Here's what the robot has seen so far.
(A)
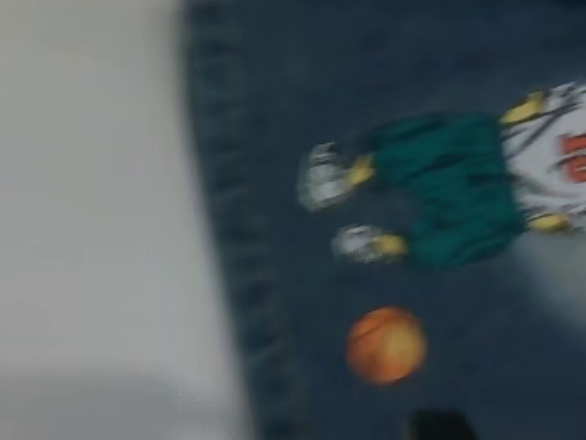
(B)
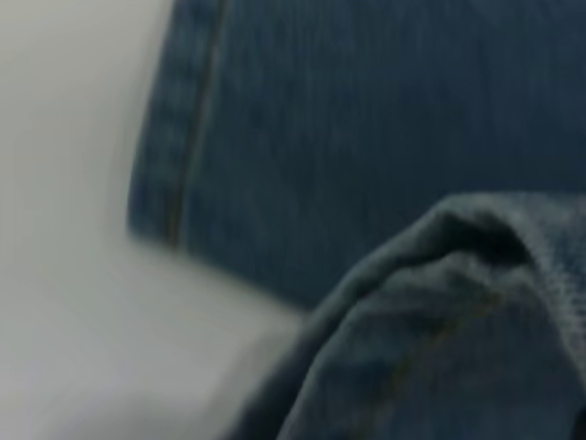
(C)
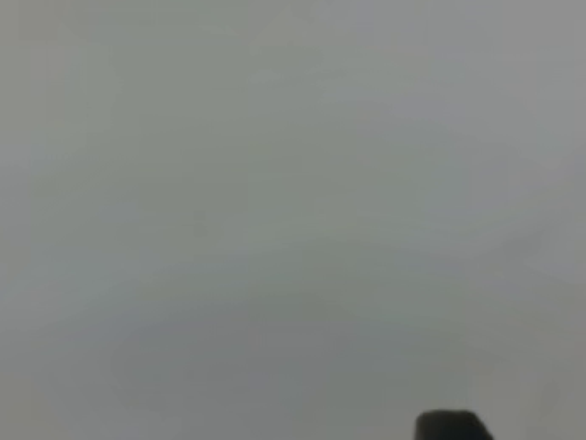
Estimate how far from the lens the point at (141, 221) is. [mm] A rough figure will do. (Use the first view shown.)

368

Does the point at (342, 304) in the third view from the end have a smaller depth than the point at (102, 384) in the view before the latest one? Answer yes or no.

no

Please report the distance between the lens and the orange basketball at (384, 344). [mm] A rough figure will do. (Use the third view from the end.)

366

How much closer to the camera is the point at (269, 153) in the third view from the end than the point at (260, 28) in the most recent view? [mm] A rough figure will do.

95

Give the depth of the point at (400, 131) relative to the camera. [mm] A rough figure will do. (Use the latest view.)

434

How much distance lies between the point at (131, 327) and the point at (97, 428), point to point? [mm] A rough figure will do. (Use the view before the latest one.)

26

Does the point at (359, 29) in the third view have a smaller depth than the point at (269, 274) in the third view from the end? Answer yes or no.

no

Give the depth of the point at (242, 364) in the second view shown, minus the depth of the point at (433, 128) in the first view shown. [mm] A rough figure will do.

-138

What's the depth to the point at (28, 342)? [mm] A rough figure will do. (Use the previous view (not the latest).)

251

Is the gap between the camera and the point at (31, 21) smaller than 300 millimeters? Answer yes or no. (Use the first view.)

no

